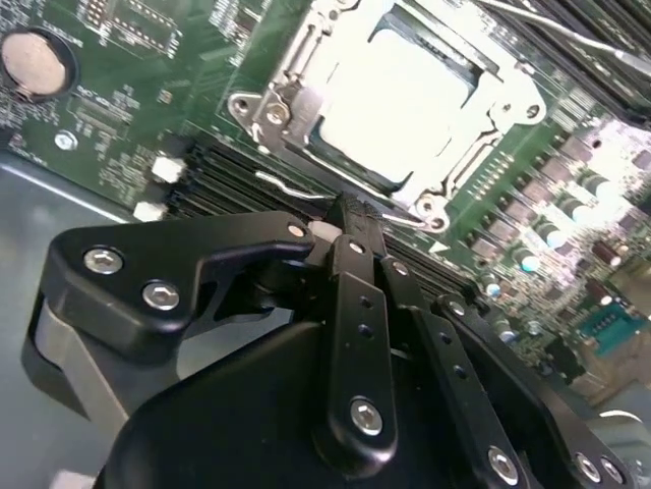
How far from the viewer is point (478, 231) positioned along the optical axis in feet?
0.577

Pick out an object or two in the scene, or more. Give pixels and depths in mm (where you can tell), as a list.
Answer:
- thin wire locking lever (293,193)
- cpu cover (432,178): 158 mm

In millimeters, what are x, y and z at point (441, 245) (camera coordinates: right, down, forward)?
(53, 1, 180)

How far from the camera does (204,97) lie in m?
0.147

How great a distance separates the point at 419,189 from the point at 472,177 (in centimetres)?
2.4

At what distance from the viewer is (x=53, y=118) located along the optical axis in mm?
150

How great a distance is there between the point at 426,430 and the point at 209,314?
5.3 cm

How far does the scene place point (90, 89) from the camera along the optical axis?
14.5cm

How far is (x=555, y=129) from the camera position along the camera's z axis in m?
0.155

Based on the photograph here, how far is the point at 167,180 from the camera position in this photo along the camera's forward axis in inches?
5.70

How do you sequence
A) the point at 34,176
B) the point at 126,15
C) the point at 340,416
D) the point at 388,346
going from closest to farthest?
the point at 340,416, the point at 388,346, the point at 126,15, the point at 34,176

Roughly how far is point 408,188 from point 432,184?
0.011 metres

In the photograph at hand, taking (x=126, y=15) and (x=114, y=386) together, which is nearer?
(x=114, y=386)

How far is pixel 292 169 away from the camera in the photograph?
160 millimetres

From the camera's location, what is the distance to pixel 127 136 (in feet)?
0.504

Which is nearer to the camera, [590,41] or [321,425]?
[321,425]

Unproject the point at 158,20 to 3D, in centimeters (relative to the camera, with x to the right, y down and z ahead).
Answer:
(-5.6, -7.4, 13.4)

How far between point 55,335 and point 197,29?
11.0cm
